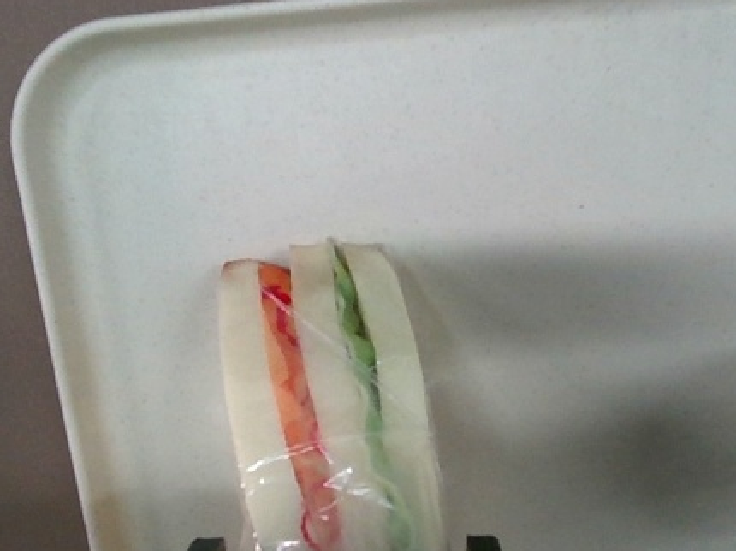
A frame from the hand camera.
Point to a sandwich. Answer "NOT_FOUND" if you can't see it.
Answer: 331,450
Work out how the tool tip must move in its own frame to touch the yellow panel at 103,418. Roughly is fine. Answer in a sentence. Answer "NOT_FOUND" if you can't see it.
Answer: NOT_FOUND
